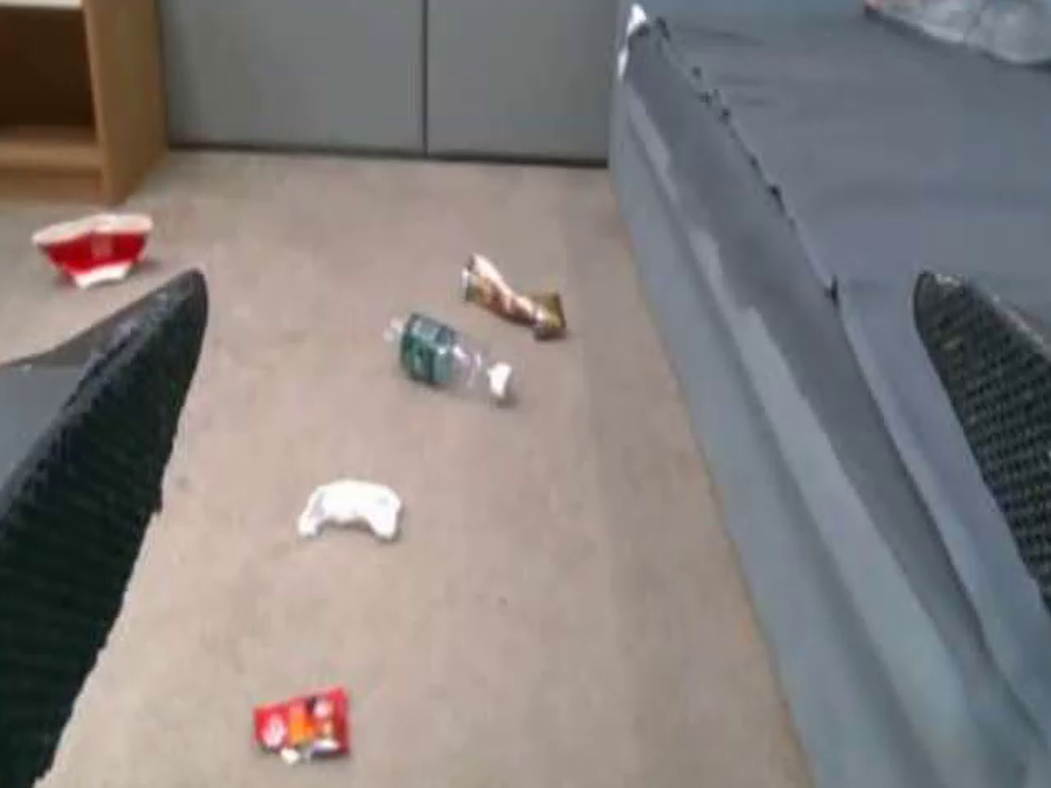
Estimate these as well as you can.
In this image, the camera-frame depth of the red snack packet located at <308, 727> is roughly 25.4 in.
